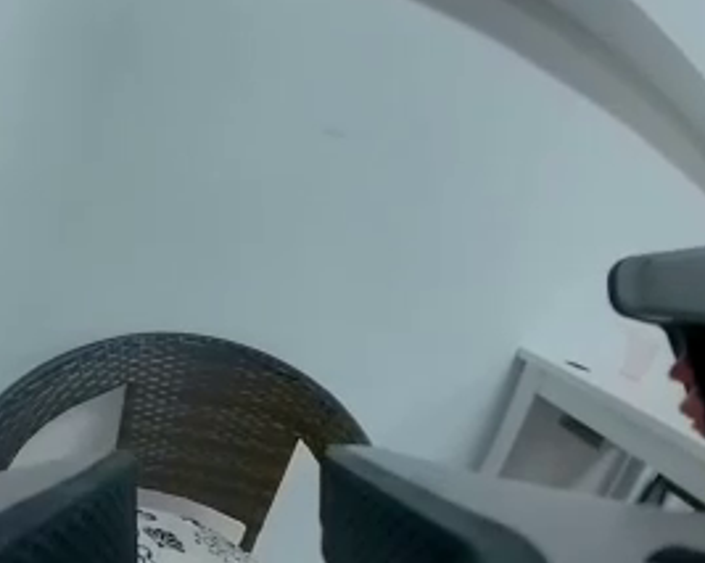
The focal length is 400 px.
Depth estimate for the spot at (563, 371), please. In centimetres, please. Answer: Approximately 81.7 centimeters.
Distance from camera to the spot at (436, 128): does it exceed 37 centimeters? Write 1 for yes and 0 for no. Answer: 1
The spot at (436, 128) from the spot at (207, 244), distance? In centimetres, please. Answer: Approximately 45.1 centimeters.
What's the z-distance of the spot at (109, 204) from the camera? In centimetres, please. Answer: Approximately 50.8 centimeters.
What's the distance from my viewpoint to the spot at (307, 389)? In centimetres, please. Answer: Approximately 60.0 centimeters.
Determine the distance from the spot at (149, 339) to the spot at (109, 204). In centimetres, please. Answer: Approximately 21.9 centimeters.
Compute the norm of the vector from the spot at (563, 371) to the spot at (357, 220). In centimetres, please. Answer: Approximately 52.7 centimeters.
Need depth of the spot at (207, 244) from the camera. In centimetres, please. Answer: Approximately 58.4 centimeters.
